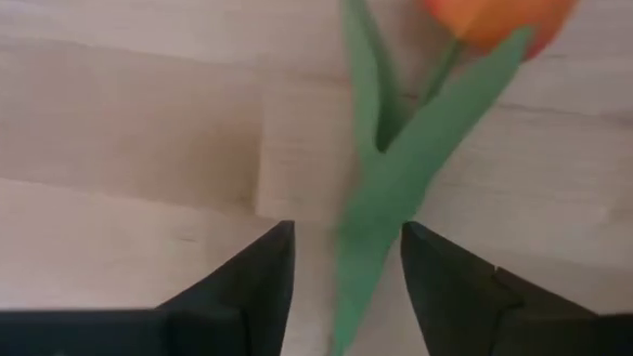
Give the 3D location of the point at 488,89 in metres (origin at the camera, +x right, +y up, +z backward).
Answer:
(0.047, 0.024, -0.094)

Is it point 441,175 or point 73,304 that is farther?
point 73,304

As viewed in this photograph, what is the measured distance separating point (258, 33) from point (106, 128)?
5.8cm

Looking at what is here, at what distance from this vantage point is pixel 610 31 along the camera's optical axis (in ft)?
0.311

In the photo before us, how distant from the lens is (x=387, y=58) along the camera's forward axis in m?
0.096

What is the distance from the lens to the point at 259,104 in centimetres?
10.4

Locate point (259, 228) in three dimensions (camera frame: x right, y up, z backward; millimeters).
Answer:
(-19, -17, -117)

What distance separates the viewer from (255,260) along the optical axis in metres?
0.072

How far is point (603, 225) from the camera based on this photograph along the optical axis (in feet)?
0.359

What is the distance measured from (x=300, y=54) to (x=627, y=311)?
0.452 ft

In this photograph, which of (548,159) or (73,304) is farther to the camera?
(73,304)

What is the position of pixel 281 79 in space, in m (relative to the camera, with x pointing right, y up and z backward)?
(-0.010, 0.028, -0.099)

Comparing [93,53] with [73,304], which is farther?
[73,304]

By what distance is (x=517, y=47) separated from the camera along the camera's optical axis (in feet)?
0.282

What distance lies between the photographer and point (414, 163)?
0.329 ft

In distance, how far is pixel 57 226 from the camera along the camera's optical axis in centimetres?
12.1

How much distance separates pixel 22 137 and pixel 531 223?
0.166 metres

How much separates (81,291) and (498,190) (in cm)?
14.8

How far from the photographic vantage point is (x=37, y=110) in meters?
0.110

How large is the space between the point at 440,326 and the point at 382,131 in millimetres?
53

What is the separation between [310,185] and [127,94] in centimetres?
6.4
